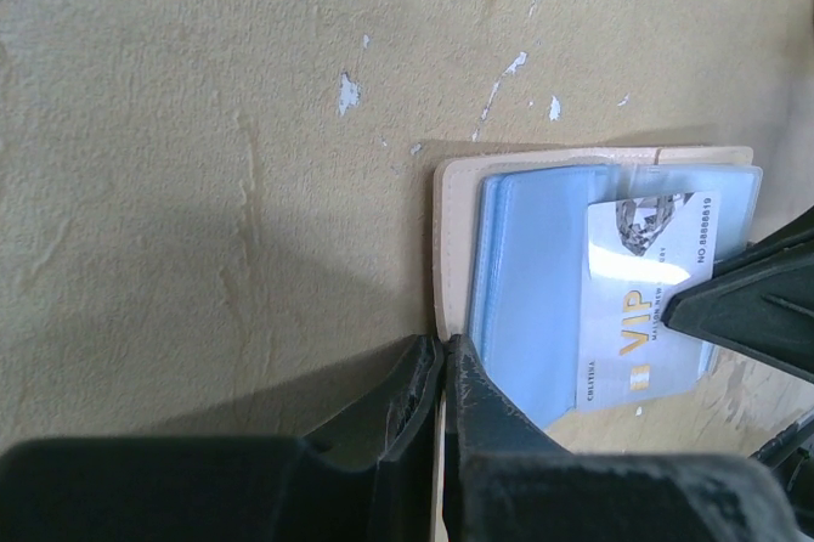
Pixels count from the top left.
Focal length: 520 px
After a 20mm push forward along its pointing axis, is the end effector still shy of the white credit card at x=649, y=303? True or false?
True.
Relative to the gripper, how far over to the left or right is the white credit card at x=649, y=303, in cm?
It's 7.4cm to the right.
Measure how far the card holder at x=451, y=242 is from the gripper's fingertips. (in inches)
Around 1.2in, I'd say.
